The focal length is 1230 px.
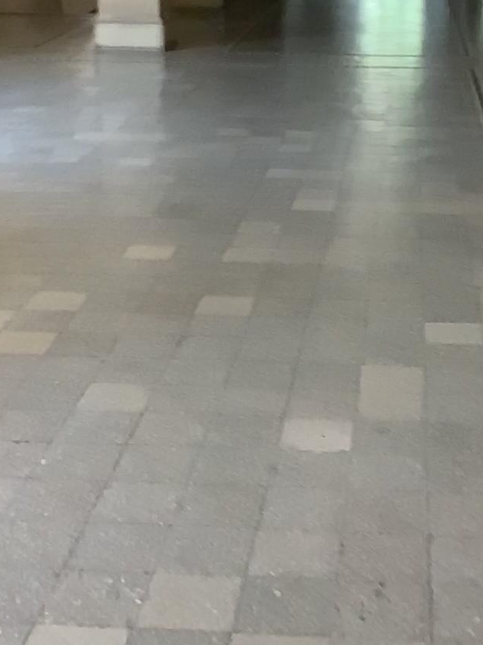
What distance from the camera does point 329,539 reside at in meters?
2.86

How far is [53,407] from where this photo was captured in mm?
3545

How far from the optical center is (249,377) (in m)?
3.73

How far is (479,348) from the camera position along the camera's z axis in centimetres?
393

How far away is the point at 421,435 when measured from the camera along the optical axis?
3.36m

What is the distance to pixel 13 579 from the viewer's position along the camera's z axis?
2724 mm

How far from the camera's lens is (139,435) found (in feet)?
11.0
